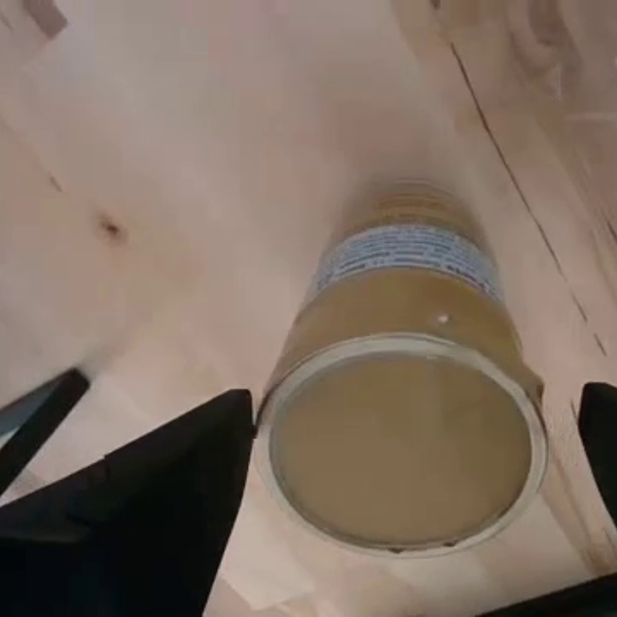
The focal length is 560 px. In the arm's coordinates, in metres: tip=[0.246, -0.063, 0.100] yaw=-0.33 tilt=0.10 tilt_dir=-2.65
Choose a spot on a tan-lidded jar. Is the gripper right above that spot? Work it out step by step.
Tan-lidded jar: at (403, 453)
Where the gripper would land: (427, 410)
Error right in the image ≈ -0.005 m
Error up in the image ≈ -0.010 m
Image right, in the arm's axes = (cos(yaw), sin(yaw)) = (cos(-0.33), sin(-0.33)) = (0.946, -0.324)
Image up, in the arm's axes = (-sin(yaw), cos(yaw)) = (0.324, 0.946)
Move = error right × image right + error up × image up = -0.005 × (0.946, -0.324) + (-0.010) × (0.324, 0.946) = (-0.008, -0.008) m
Target = tip + move = (0.246, -0.063) + (-0.008, -0.008) = (0.238, -0.071) m
Distance to move = √((-0.008)² + (-0.008)²) = 0.011 m
Lined up (within 0.02 m)? 0.011 < 0.02, so yes
